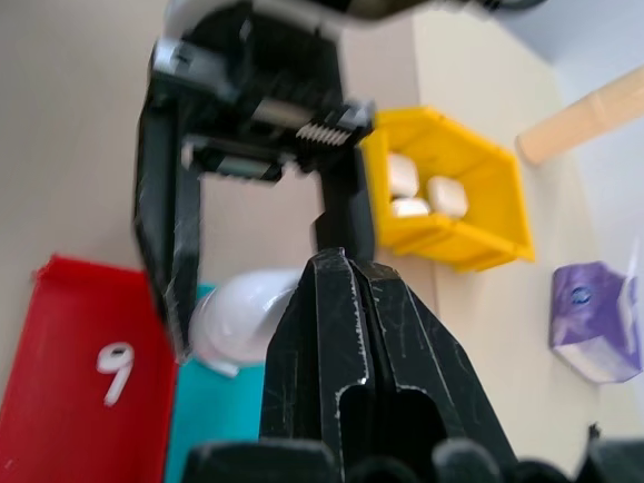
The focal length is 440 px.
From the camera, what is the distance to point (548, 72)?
809mm

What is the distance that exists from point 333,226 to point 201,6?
0.088 metres

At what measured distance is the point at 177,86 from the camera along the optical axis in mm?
126

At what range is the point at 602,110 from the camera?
552 millimetres

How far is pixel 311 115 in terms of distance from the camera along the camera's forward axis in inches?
5.74

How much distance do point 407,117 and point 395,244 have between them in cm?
11.1

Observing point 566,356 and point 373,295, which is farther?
point 566,356

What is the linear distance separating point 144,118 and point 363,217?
0.083 m

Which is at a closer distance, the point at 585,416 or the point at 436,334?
the point at 436,334

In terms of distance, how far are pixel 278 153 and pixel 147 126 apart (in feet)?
0.160

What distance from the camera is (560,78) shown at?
0.785 metres

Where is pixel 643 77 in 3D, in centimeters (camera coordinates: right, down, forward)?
(37.7, -19.3, 51.5)

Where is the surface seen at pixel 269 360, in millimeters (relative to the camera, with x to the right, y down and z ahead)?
(-8, 17, 64)

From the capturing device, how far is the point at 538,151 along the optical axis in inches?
24.04

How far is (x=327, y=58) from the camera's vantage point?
149 mm

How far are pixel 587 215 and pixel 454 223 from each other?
1.527ft

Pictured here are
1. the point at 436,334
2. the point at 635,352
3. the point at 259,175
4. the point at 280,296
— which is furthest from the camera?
the point at 635,352

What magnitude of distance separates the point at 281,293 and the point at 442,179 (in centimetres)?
37.3

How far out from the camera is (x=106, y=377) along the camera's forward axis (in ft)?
0.769

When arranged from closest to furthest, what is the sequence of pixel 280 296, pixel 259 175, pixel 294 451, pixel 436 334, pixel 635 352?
pixel 294 451 < pixel 436 334 < pixel 280 296 < pixel 259 175 < pixel 635 352

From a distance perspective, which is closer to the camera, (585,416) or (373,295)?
(373,295)

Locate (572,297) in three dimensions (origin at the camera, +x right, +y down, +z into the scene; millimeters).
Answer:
(295, 66, 519)

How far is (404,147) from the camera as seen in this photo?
1.369 ft
